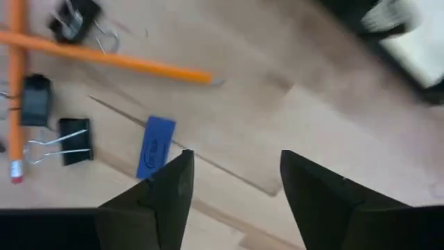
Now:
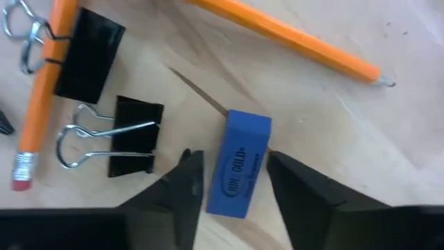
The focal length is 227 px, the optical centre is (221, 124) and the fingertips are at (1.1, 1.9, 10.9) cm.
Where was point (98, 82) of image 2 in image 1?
[45, 113]
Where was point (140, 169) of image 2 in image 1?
[85, 158]
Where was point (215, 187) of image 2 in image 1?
[141, 164]
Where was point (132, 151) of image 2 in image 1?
[76, 149]
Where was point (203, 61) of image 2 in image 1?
[108, 89]
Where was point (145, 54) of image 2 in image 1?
[71, 91]
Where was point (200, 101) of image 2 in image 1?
[112, 112]
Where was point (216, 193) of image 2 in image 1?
[142, 167]
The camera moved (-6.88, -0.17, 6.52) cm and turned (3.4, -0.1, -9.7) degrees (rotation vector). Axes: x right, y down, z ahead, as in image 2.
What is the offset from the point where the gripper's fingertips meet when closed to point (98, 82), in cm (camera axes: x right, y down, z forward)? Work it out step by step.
Match in image 1: (45, 113)
Lens distortion: small
With the camera's turn undone = (45, 113) rotated by (-3.4, 0.1, 9.7) degrees = (50, 97)
Parallax in x = 50 - 98 = -48 px
Pixels from centre = 50 - 221 = -171 px
Depth = (focal length * move right - pixels from centre * move ahead) / parallax = (227 * (-6.88) - (-171) * 6.52) / (-48) = (-1561.76 - (-1114.92)) / (-48) = -446.84 / (-48) = 9.3 cm
Right of the camera = (x - centre x) * depth / focal length = (98 - 221) * 9.3 / 227 = -5.0 cm
Down from the camera = (y - centre y) * depth / focal length = (82 - 124) * 9.3 / 227 = -1.7 cm
From the fingertips = (right, down, depth) - fingertips = (-5.0, -1.7, 9.3) - (1.1, 1.9, 10.9) = (-6.1, -3.6, -1.6) cm
Between the fingers? no
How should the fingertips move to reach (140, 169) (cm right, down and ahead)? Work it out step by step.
Match in image 1: (85, 158)
Lens distortion: small
With the camera's turn undone = (85, 158) rotated by (-3.4, 0.1, 9.7) degrees = (80, 148)
Parallax in x = 80 - 140 = -60 px
Pixels from centre = 80 - 221 = -141 px
Depth = (focal length * move right - pixels from centre * move ahead) / parallax = (227 * (-6.88) - (-141) * 6.52) / (-60) = (-1561.76 - (-919.32)) / (-60) = -642.44 / (-60) = 10.7 cm
Right of the camera = (x - centre x) * depth / focal length = (140 - 221) * 10.7 / 227 = -3.8 cm
Down from the camera = (y - centre y) * depth / focal length = (169 - 124) * 10.7 / 227 = 2.1 cm
From the fingertips = (right, down, depth) - fingertips = (-3.8, 2.1, 10.7) - (1.1, 1.9, 10.9) = (-4.9, 0.2, -0.2) cm
Between the fingers? maybe
